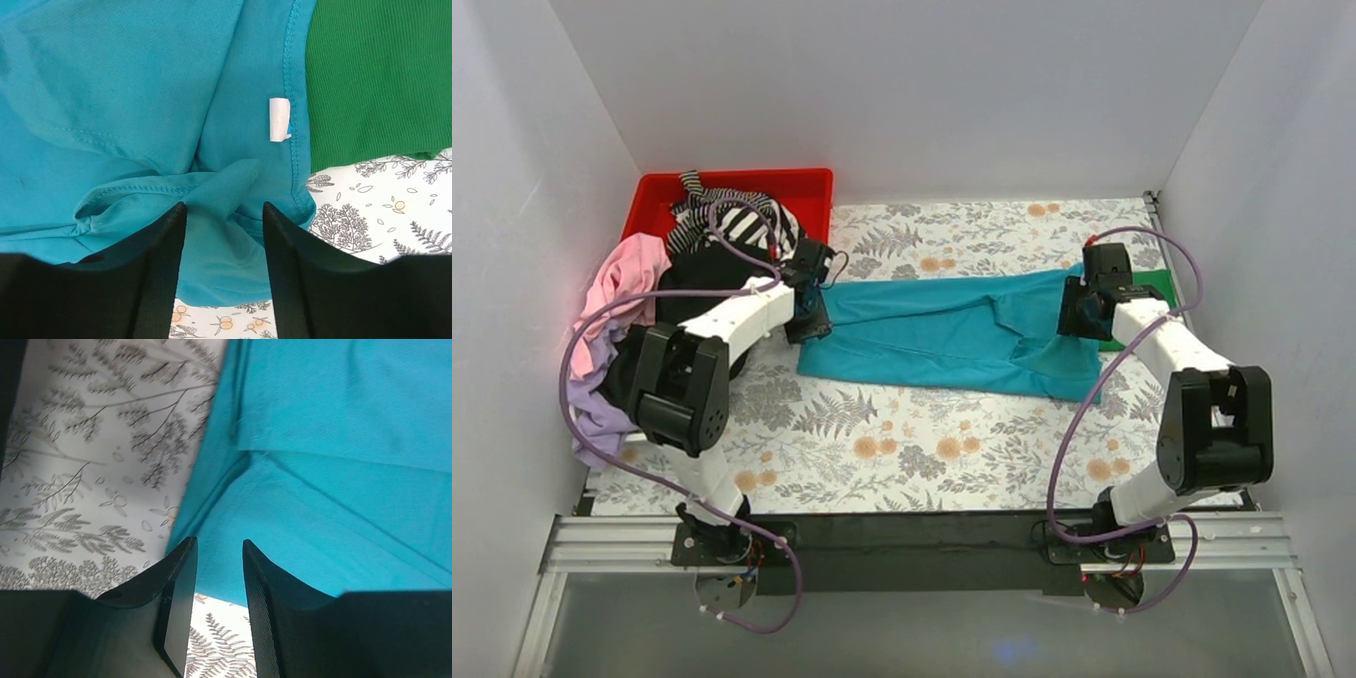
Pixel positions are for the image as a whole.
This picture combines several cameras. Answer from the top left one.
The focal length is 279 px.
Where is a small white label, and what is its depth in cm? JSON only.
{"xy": [280, 120], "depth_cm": 16.7}
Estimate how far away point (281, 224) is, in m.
0.109
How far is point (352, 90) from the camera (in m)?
0.180
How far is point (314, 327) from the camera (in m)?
0.067
